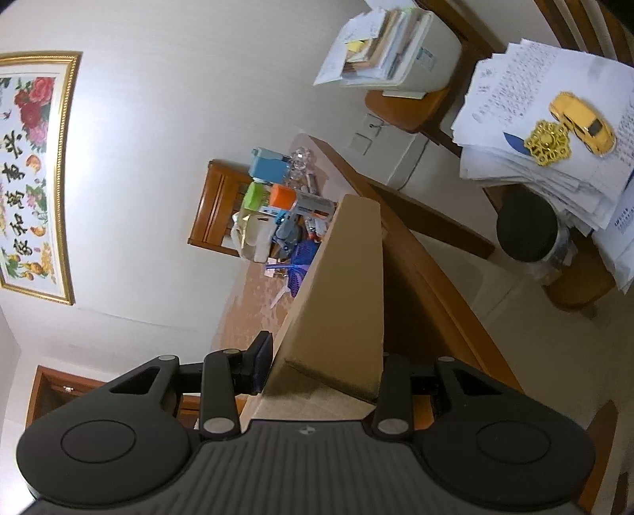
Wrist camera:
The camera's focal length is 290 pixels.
what depth is the point at <470, 462> at
(Unit: millimetres) A rough figure will do. 41 mm
what depth is the point at <210, 60> at
(Unit: millimetres) A rough figure will do. 857 mm
what depth is the point at <512, 289> at
(Unit: millimetres) A rough figure will do. 858 mm
what depth is the point at <159, 140> at
(Unit: millimetres) A rough figure will do. 1020 mm
what depth is the point at <409, 304> at
(Unit: millimetres) A rough figure will do. 227 mm
